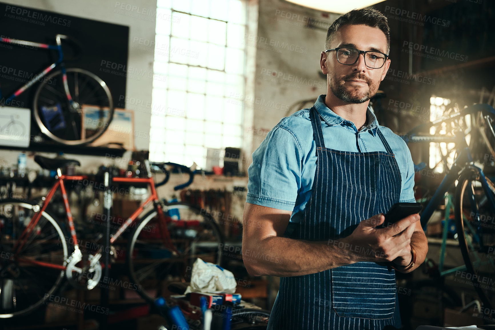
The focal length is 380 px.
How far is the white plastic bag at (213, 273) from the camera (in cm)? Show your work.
Endpoints: (186, 287), (235, 287)
Real size ≈ 24.0 cm
Apparent size = 235 − 186 = 49 px
Distance from the camera = focal length × real size / apparent size = 380 × 24.0 / 49 = 186.1 cm
